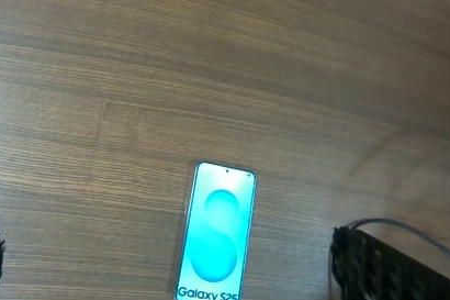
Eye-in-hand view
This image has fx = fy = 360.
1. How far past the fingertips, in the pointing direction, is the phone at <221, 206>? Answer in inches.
9.1
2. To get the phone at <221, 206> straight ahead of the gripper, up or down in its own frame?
down
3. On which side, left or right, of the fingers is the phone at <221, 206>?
right
